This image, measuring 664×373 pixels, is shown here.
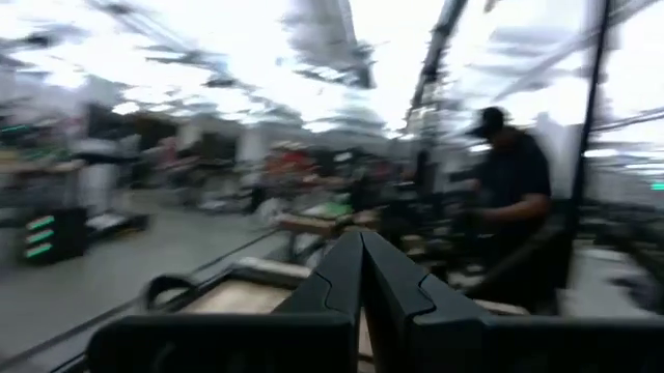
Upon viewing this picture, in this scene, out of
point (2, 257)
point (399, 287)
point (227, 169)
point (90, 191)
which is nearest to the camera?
point (399, 287)

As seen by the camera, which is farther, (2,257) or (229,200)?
(229,200)

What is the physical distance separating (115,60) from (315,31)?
8.437 feet

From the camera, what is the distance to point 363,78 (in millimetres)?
4277

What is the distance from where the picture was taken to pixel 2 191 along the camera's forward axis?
3.087 m

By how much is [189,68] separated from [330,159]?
7.401ft

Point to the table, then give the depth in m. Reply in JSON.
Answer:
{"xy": [241, 297], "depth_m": 0.819}

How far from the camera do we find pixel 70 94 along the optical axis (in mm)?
3898

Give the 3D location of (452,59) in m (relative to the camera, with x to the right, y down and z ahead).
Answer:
(1.277, -1.411, 3.618)

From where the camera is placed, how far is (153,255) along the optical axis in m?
3.423

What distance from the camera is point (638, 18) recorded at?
2.508 metres

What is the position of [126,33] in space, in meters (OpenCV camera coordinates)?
(-2.632, -1.969, 4.188)

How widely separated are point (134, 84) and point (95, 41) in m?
0.606

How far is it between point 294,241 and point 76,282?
1.846 metres

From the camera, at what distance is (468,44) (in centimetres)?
351.3

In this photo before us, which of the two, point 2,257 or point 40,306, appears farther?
point 2,257

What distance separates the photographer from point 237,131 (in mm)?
4671

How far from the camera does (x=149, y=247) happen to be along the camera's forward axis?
360.7 cm
